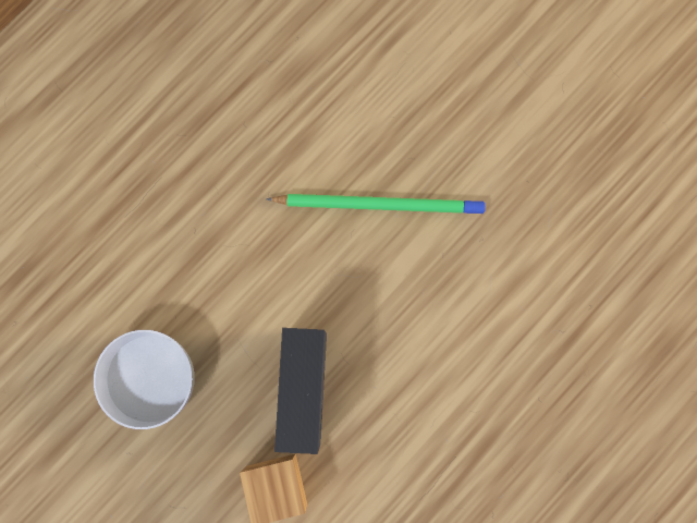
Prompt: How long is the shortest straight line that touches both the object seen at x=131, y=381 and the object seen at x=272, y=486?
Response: 52 millimeters.

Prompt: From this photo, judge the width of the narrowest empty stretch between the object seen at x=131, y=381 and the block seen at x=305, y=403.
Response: 55 millimeters.

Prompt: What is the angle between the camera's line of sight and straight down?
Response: 7 deg.

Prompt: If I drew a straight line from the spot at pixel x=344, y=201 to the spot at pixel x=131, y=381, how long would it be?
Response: 177 millimeters.

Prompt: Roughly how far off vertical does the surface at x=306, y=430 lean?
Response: 90 deg.

